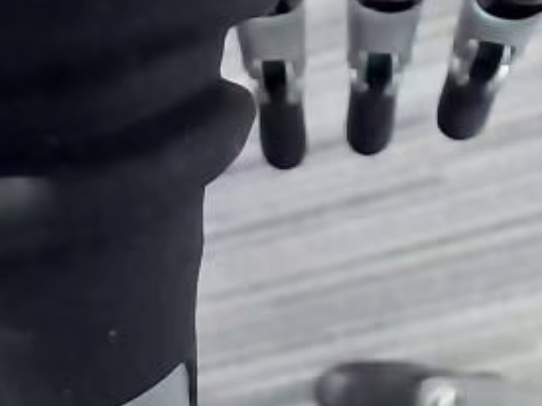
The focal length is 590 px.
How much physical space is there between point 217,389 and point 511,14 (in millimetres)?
524

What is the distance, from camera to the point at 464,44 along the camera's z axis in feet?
0.437

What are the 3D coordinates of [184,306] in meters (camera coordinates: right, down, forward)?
(-0.009, 0.011, 0.068)

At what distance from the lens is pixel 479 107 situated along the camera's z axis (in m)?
0.148

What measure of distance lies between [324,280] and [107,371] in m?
0.524

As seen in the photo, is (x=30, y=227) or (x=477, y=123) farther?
(x=477, y=123)

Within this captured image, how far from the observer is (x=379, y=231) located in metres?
0.578

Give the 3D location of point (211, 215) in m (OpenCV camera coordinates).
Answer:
(-0.058, 0.013, 0.630)

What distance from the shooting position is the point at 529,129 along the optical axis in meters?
0.564

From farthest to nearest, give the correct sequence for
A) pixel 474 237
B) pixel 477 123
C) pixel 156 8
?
pixel 474 237 → pixel 477 123 → pixel 156 8

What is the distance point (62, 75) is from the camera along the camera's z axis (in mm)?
50

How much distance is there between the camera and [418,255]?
0.562m

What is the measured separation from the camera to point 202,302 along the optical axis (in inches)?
23.96

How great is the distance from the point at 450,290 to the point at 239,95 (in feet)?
1.697

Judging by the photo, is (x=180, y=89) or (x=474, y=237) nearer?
(x=180, y=89)

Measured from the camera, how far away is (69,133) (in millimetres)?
53

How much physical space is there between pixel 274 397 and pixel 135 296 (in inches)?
20.95

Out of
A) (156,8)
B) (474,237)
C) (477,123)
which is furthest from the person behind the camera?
(474,237)

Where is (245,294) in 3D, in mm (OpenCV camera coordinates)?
(-23, 90, 598)

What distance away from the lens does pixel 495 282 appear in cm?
53.5

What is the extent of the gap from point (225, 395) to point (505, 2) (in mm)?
525

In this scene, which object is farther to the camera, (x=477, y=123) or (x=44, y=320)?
(x=477, y=123)
